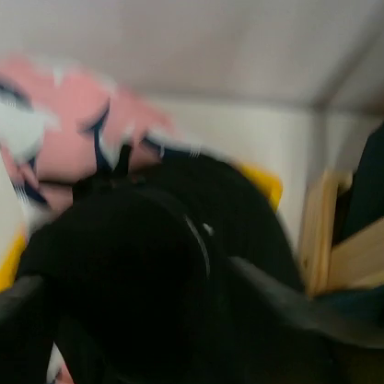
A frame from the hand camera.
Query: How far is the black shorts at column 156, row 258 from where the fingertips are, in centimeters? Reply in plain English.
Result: The black shorts at column 156, row 258 is located 0.7 cm from the end effector's fingertips.
